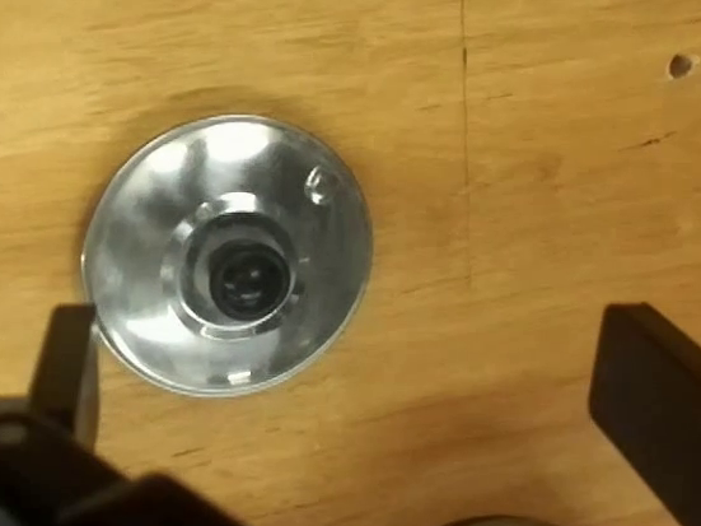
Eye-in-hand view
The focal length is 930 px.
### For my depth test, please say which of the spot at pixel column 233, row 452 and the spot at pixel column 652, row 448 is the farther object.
The spot at pixel column 233, row 452.

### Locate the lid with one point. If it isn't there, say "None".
column 227, row 255

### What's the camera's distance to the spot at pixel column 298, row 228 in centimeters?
About 30.5 cm.

